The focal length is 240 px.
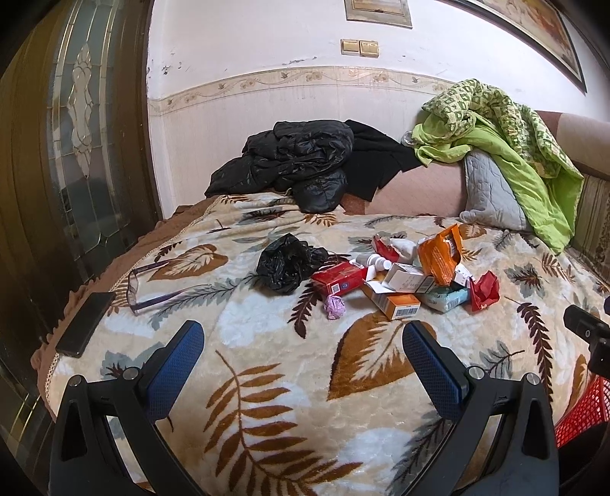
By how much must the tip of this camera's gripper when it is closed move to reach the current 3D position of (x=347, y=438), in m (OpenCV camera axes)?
(0.038, 0.126, 0.026)

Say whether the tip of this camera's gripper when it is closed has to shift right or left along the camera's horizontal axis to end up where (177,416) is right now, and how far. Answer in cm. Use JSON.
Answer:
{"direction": "left", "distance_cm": 12.4}

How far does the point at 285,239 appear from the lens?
340 mm

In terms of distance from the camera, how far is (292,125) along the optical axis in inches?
31.64

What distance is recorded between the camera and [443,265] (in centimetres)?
26.8

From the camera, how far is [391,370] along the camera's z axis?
0.713ft

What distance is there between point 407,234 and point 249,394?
507 mm

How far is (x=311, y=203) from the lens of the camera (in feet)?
2.258

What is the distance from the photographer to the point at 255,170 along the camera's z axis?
745 millimetres

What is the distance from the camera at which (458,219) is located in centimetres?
66.2

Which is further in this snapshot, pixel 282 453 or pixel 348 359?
pixel 348 359

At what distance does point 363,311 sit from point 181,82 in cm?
126.4

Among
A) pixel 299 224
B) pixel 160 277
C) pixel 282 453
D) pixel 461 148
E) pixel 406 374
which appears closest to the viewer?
pixel 282 453

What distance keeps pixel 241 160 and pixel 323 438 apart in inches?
33.77

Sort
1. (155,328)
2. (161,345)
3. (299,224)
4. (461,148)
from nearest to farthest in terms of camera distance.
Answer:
(161,345)
(155,328)
(299,224)
(461,148)

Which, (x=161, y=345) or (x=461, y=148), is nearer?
(x=161, y=345)

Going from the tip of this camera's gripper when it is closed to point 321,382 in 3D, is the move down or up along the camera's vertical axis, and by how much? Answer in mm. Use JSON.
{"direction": "down", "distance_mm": 95}

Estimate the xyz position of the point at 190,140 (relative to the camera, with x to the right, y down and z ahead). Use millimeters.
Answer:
(-560, -559, 955)

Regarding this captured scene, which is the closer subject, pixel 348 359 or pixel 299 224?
pixel 348 359

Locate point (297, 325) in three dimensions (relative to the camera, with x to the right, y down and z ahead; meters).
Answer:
(-0.009, 0.091, 0.290)

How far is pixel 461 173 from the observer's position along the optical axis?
2.293ft

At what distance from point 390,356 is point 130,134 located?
47.77 inches

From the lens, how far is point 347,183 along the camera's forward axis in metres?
0.736

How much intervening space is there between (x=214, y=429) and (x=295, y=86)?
1.120 m

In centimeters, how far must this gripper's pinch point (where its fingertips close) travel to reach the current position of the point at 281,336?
15.7

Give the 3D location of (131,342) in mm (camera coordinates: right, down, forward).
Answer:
(-234, 120, 238)

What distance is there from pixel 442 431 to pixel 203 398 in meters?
0.237
